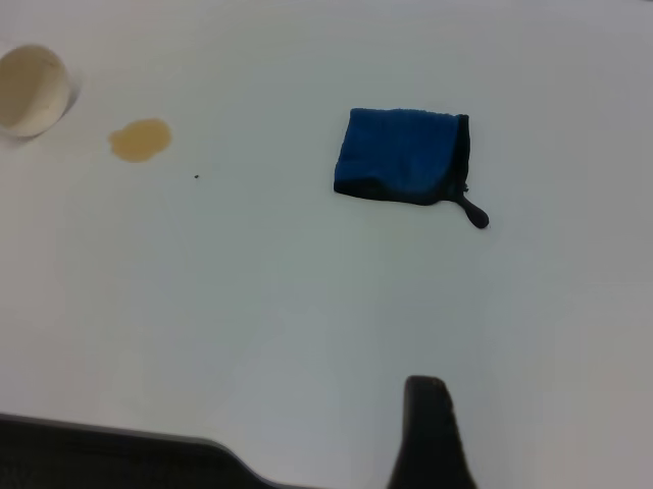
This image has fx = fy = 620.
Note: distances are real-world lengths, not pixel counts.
the spot at pixel [597, 474] / the spot at pixel [512, 80] distance - 15.9 in
straight-line distance the spot at pixel [468, 140] to the spot at pixel [434, 286] - 6.7 in
camera range to the spot at pixel [624, 118] - 25.0 in
depth at the spot at pixel [434, 286] - 21.0 in
depth at the spot at pixel [468, 140] - 24.2 in
camera range to the spot at pixel [146, 327] - 20.3 in
range to the spot at pixel [450, 173] - 23.2 in
